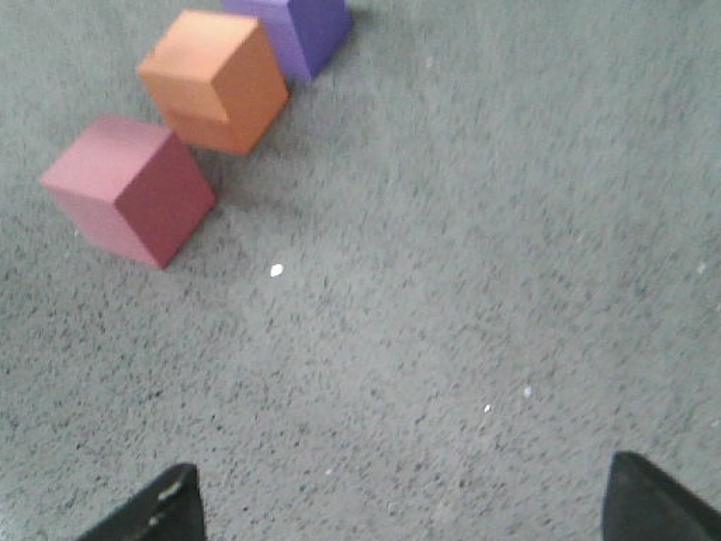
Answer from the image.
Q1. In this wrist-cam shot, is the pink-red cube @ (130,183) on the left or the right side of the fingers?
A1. Left

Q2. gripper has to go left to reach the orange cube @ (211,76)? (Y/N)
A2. Y

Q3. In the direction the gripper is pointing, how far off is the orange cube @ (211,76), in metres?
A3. Approx. 0.349 m

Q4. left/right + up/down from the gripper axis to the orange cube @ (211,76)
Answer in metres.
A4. 0.121 m to the left and 0.062 m up

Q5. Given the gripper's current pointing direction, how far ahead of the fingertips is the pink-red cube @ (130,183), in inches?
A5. Approx. 11.3 in

